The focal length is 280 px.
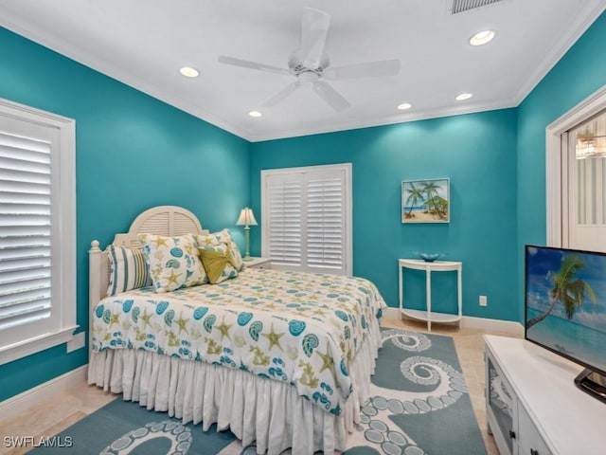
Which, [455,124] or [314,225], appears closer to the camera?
[455,124]

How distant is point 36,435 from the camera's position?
1.72 m

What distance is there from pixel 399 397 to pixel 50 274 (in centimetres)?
275

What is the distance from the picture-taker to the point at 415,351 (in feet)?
9.26

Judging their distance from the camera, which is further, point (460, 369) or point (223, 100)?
point (223, 100)

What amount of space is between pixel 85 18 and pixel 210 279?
2.11 meters

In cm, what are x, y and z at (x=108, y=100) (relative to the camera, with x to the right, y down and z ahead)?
(-174, -114, 250)

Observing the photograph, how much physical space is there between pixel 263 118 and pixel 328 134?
3.20 feet

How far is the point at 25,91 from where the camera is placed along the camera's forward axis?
197cm

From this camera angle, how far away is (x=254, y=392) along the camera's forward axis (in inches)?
65.1

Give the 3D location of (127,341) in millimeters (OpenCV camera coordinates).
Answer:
(-1295, 841, 2055)

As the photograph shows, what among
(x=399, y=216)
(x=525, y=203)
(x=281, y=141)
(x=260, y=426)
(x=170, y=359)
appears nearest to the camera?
(x=260, y=426)

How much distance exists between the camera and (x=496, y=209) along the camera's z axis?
3.33 meters

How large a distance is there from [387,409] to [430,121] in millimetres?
3254

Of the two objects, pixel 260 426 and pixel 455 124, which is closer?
pixel 260 426

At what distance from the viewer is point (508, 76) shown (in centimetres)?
269

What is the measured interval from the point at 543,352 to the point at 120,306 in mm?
2798

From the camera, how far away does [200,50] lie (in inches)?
90.0

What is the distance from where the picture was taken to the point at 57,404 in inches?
79.3

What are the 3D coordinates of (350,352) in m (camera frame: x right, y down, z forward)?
(0.30, 0.78, 1.75)

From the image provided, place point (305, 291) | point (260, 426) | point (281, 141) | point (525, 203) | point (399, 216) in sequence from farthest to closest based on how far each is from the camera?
1. point (281, 141)
2. point (399, 216)
3. point (525, 203)
4. point (305, 291)
5. point (260, 426)

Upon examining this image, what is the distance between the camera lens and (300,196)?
4.28 metres

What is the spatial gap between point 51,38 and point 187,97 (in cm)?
122
